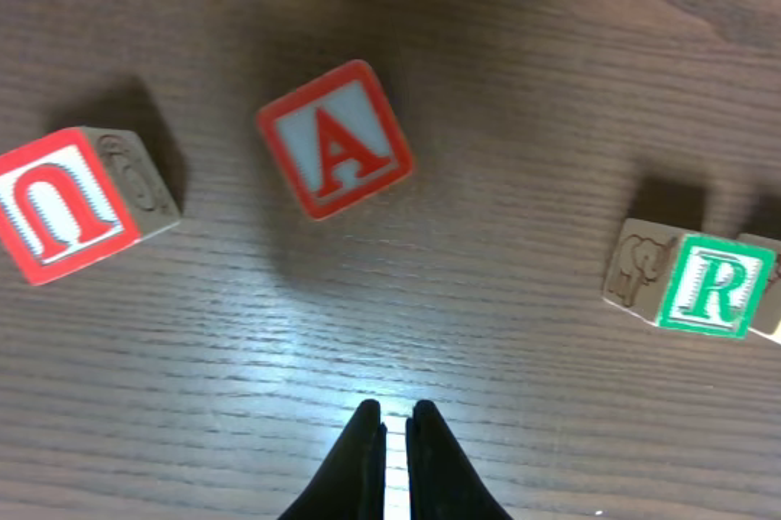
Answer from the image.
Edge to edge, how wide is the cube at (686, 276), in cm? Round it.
About 3 centimeters
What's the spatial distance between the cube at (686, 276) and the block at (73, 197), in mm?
About 162 millimeters
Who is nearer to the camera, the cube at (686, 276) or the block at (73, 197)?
The block
